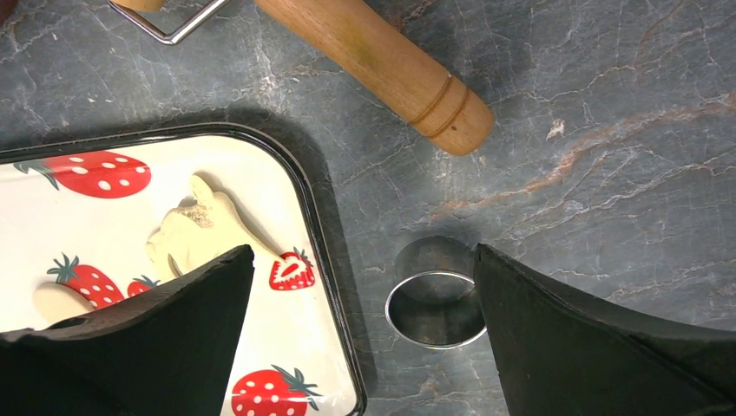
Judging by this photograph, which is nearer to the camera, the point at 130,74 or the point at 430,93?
the point at 430,93

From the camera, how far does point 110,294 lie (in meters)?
0.283

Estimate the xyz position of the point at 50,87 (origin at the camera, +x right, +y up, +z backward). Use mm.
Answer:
(-175, 68, -206)

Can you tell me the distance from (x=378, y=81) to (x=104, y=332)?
12.9 cm

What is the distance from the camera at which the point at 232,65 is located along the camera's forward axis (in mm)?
188

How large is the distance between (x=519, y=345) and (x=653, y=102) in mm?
145

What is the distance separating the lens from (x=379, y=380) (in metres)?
0.302

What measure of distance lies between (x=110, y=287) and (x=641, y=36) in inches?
14.14

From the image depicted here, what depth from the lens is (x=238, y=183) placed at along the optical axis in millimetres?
217

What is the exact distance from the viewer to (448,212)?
217 millimetres

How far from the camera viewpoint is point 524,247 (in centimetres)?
22.2

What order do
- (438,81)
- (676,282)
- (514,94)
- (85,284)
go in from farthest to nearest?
1. (85,284)
2. (676,282)
3. (514,94)
4. (438,81)

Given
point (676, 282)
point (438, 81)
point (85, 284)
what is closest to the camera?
point (438, 81)

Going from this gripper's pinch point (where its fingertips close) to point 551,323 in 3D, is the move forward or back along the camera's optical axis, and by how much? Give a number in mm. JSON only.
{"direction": "back", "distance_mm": 63}

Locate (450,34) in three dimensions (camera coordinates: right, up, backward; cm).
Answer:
(3.8, 8.0, -17.0)

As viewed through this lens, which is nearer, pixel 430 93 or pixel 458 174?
pixel 430 93

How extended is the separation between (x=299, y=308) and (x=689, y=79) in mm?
252

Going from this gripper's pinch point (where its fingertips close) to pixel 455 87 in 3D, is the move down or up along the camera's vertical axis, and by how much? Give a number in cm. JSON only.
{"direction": "up", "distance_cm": 6.9}

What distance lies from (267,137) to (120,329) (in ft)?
0.444

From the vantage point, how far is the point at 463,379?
28.9 cm

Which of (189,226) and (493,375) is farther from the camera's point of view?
(493,375)

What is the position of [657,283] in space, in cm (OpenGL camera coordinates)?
(17.6, -4.5, -22.4)

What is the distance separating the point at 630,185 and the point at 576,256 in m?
0.051

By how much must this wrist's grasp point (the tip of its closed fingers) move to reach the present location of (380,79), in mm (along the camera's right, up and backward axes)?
(7, 71, -6)

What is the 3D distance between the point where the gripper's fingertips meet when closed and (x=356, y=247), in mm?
88

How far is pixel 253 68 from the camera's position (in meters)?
0.188

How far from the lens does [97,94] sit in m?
0.205
